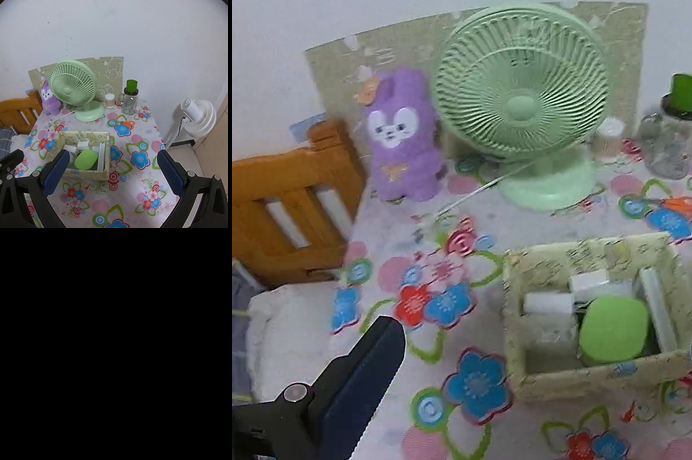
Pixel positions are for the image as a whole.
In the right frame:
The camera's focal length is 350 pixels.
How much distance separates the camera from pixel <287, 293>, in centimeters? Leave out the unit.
63.0
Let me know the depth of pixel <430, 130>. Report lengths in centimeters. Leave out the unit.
56.4
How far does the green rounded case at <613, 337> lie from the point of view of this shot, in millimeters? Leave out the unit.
333
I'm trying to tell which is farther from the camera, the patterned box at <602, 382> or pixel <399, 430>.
pixel <399, 430>
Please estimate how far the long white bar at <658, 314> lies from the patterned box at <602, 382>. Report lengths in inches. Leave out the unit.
4.5
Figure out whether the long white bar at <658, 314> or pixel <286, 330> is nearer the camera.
long white bar at <658, 314>
